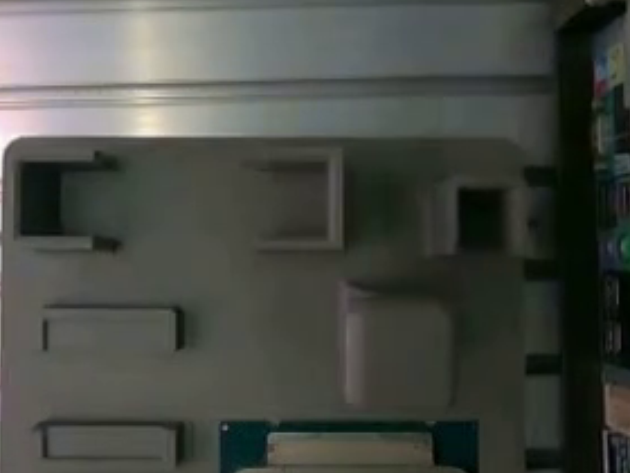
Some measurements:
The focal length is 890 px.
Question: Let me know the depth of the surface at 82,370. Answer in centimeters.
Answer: 36.5 cm

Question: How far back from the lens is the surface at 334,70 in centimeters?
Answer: 37.8 cm

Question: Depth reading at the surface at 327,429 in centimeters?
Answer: 15.4 cm

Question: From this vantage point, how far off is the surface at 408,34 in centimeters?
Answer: 37.9 cm

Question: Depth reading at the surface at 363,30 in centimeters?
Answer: 37.8 cm

